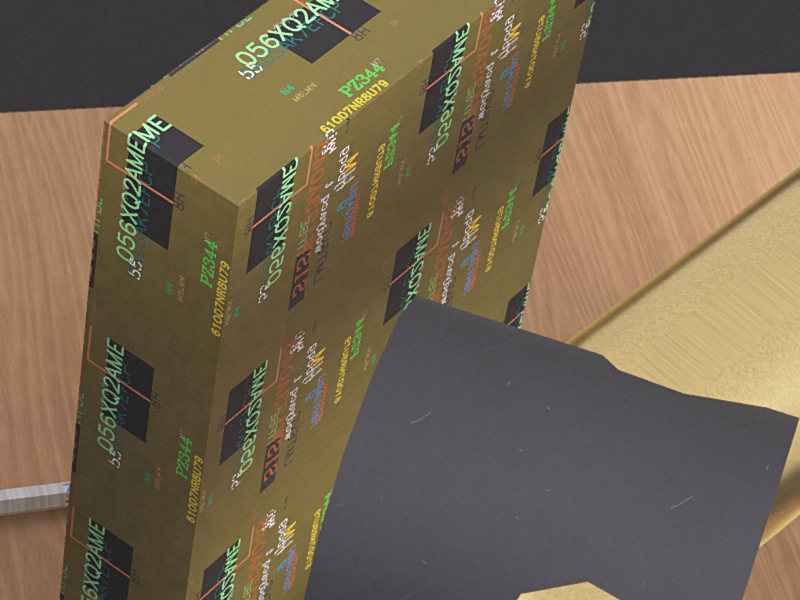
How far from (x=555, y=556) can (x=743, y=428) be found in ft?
0.190

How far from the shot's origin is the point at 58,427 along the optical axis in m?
1.269

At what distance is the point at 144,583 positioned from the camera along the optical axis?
1.122 m

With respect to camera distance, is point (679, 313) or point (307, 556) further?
point (307, 556)

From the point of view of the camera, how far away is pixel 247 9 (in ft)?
8.068

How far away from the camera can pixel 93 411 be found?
1086 mm

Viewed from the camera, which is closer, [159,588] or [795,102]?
[159,588]

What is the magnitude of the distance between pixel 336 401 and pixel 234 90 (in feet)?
0.507

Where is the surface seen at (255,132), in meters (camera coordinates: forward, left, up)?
(1.004, 0.044, 0.051)

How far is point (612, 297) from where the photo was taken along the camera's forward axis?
4.462 feet

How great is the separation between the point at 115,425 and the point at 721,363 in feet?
1.031

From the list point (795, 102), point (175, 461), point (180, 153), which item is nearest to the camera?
point (180, 153)

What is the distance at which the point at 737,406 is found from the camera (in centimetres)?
81.7

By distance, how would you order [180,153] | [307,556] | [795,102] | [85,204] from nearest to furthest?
[180,153], [307,556], [85,204], [795,102]

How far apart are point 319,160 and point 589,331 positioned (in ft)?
0.622

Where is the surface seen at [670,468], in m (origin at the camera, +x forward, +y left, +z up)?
(0.790, -0.065, -0.040)

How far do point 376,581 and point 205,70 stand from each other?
0.270 m

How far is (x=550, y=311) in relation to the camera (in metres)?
1.349

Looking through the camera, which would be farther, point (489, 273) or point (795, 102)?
point (795, 102)

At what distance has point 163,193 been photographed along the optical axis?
1.001 metres

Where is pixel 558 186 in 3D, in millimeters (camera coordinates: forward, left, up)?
(1403, -68, 48)

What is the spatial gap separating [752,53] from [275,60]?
1509 mm

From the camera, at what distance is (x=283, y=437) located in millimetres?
1108
